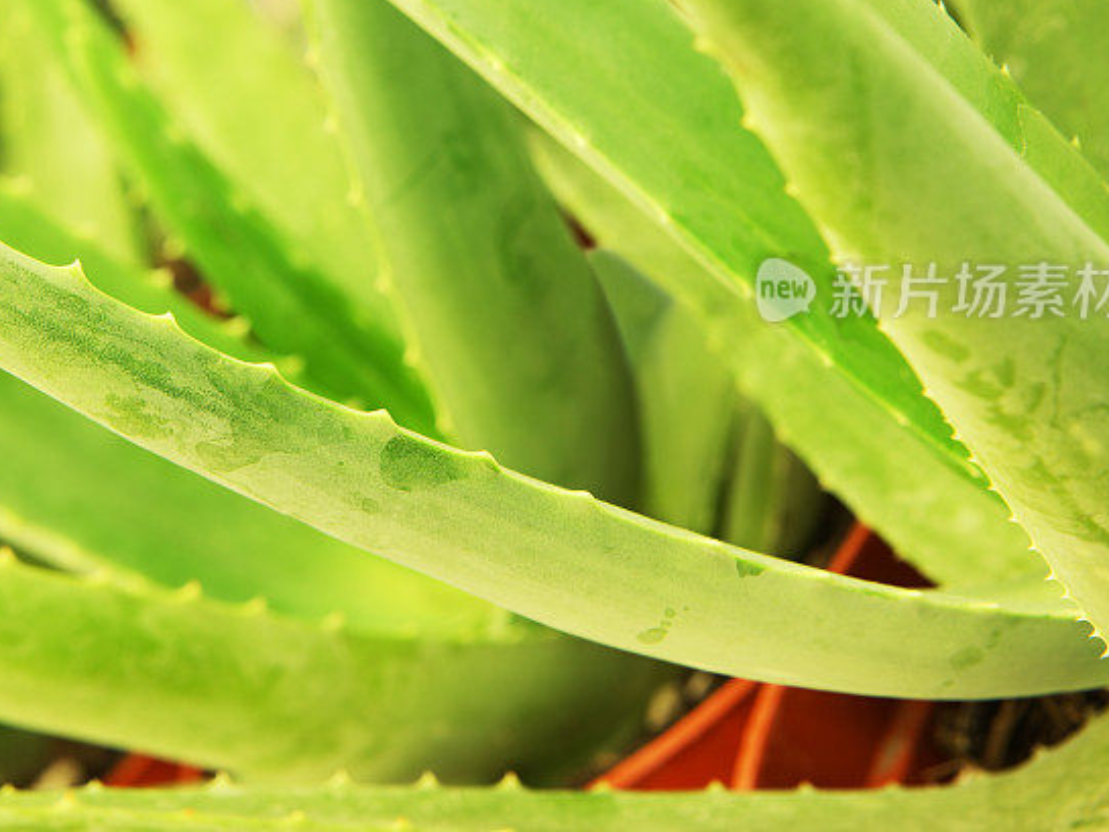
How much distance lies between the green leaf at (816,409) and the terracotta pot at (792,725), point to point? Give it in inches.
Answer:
The 3D distance between the green leaf at (816,409) and the terracotta pot at (792,725) comes to 4.0 in.
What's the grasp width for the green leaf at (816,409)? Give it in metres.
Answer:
The real width of the green leaf at (816,409) is roughly 0.054 m.
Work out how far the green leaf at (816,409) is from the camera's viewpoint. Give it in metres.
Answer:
The estimated depth of the green leaf at (816,409) from the camera is 0.642 m.
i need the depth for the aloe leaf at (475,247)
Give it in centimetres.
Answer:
The camera is separated from the aloe leaf at (475,247) by 65.4 cm.
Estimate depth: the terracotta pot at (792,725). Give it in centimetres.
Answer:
From where the picture was taken, the terracotta pot at (792,725) is about 68.2 cm away.
